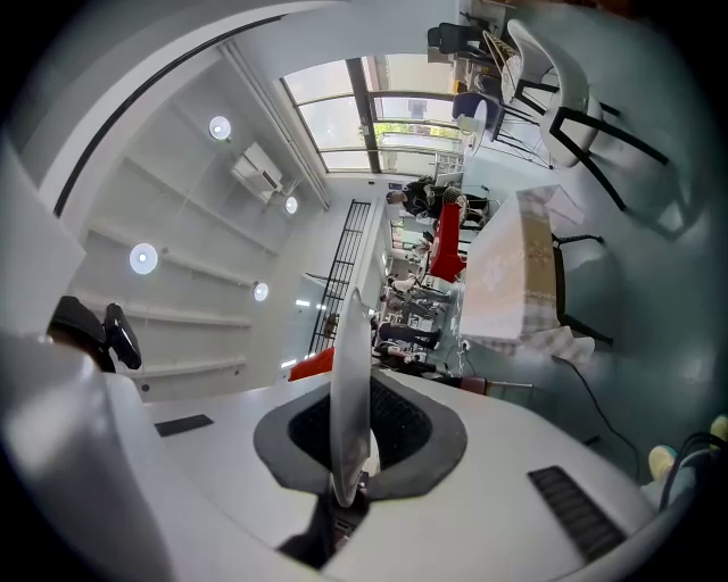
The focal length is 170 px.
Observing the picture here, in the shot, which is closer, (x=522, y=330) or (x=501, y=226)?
(x=522, y=330)

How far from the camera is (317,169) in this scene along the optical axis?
5141 mm

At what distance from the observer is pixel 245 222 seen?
4.615 metres

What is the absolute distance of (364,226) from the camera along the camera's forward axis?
5.885 m

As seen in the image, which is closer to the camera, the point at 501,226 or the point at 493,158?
the point at 501,226

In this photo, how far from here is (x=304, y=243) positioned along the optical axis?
6454 millimetres

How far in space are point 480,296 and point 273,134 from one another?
6.029 m

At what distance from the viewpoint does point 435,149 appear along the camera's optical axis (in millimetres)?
3884

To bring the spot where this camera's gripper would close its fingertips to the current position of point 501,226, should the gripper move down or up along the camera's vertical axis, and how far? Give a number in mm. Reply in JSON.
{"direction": "up", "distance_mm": 339}

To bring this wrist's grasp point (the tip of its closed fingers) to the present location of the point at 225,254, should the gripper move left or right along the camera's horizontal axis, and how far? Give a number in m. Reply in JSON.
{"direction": "left", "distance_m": 4.229}

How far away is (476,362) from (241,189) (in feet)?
22.119

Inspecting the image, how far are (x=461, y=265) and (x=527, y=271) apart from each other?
148.1 cm

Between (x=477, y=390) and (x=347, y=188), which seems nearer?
(x=477, y=390)

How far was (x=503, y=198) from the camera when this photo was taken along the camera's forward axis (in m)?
1.734

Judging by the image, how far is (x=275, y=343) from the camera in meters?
6.219

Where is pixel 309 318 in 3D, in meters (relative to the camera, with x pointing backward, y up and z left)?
(-8.243, -1.631, 2.789)

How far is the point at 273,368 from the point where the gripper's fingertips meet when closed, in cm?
781.3

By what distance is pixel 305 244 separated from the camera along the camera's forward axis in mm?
6436

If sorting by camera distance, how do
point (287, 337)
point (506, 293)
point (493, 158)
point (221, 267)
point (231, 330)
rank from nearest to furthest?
point (506, 293) < point (493, 158) < point (221, 267) < point (231, 330) < point (287, 337)

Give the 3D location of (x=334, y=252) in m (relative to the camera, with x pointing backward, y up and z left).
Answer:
(-6.206, 1.212, 1.147)

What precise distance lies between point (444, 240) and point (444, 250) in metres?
0.133

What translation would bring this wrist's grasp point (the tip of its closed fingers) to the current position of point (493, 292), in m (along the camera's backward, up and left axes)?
(-0.592, 0.022, -0.595)

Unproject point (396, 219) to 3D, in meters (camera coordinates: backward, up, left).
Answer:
(-6.840, 2.734, -1.242)

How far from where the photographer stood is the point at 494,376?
135.8 centimetres

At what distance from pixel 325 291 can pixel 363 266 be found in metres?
1.585

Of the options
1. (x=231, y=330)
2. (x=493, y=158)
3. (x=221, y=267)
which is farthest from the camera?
(x=231, y=330)

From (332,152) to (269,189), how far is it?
2.466 metres
